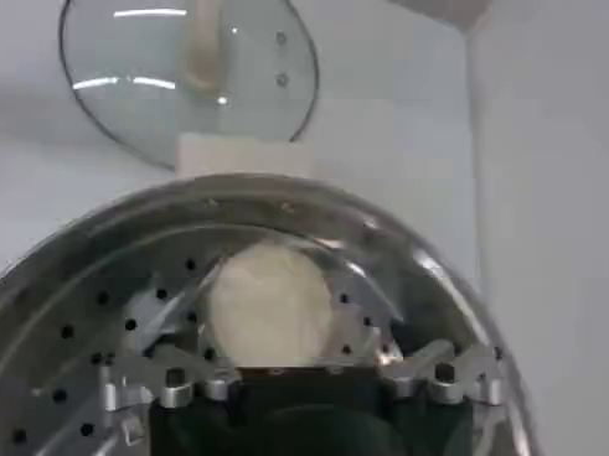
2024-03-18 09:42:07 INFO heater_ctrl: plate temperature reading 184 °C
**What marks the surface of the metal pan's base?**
It is dotted with small round holes.

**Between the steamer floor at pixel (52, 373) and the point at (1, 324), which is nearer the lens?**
the point at (1, 324)

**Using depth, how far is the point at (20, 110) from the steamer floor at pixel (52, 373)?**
29.4cm

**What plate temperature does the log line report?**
The log line reports a plate temperature of 184 °C.

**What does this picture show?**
A gripper is positioned over a round, pale item in a shiny metal steamer-like pan, with a glass lid lying nearby.

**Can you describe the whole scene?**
A shiny, perforated metal pan holds a round, off-white item, with a dark gripper with metal joints in front of it. Behind the pan, a clear glass lid with a pale handle rests on a white surface. A plain, light-coloured surface runs along the right side.

